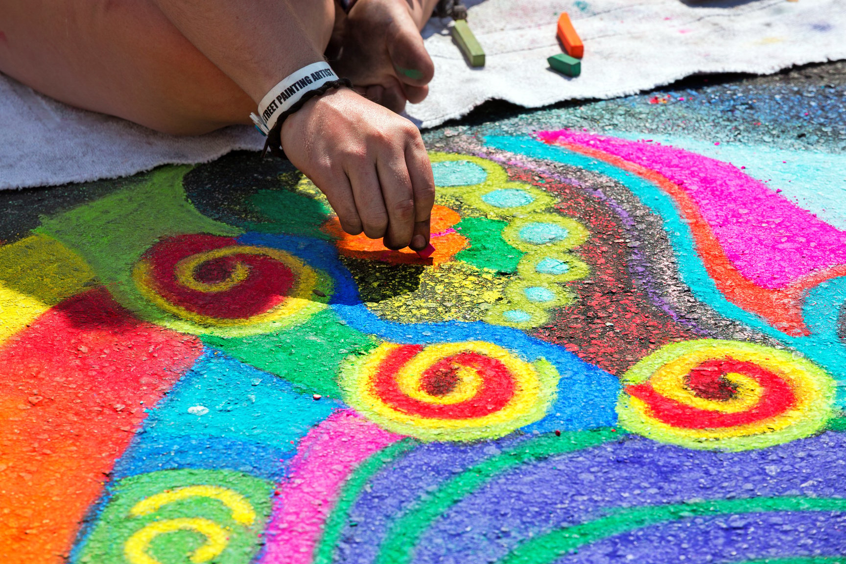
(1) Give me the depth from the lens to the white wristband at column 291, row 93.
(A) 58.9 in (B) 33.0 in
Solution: B
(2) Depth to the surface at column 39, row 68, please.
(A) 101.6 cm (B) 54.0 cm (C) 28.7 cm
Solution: A
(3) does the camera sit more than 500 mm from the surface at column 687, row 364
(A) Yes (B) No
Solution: A
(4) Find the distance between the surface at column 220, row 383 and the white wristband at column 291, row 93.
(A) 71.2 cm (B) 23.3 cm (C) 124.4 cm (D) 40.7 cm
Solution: B
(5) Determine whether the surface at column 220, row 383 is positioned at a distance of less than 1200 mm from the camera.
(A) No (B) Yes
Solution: B
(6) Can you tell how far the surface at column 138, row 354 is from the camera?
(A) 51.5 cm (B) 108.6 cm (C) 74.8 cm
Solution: C
